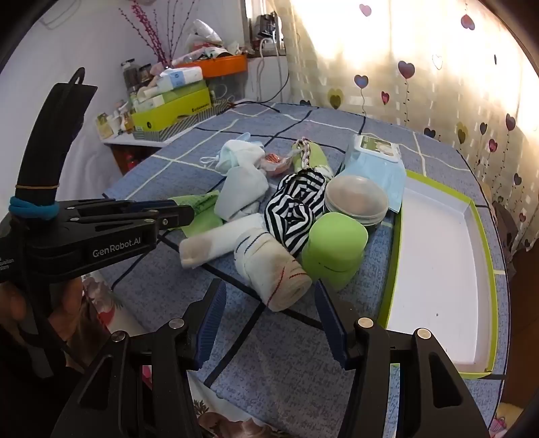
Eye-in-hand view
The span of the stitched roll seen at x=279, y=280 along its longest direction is 79 millimetres.
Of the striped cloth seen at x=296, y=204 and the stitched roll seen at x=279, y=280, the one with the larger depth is the striped cloth.
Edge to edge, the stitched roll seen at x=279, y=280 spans 44 millimetres.
